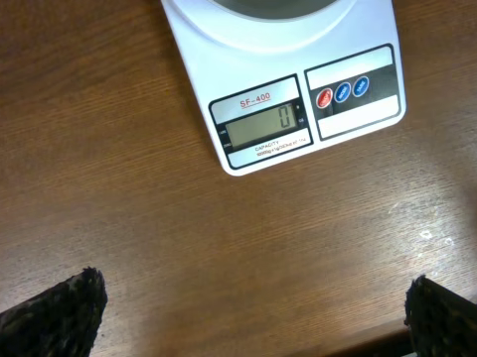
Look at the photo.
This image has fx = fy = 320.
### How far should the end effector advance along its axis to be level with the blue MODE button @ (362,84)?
That'd be 178 millimetres.

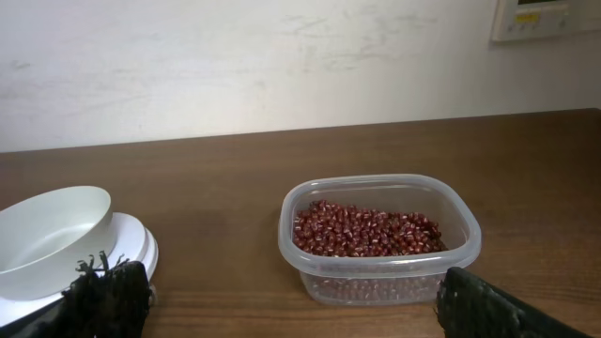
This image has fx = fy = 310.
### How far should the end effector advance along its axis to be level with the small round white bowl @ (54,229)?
That'd be 195 millimetres.

